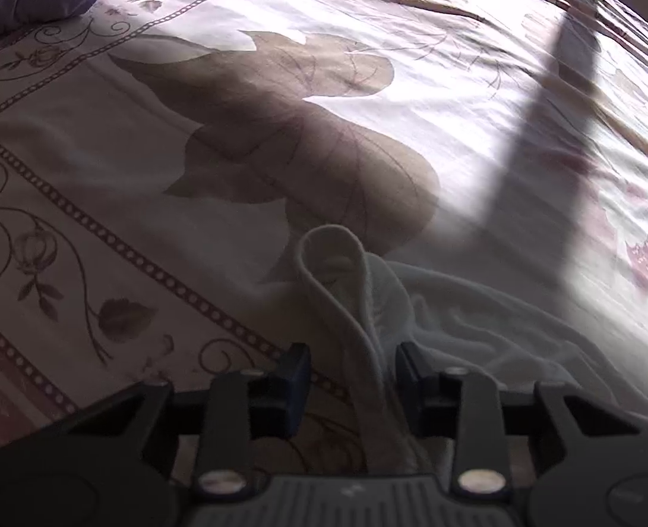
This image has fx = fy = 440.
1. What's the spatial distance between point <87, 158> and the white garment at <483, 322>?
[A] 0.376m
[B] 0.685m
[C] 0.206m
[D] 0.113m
C
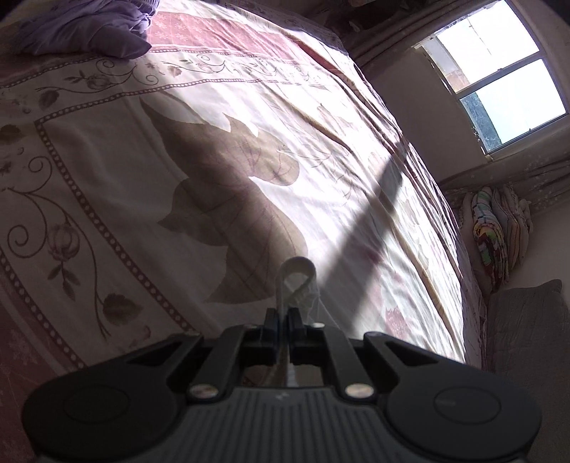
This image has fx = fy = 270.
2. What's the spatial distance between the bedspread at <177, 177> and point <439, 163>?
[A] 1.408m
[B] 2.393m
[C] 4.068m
B
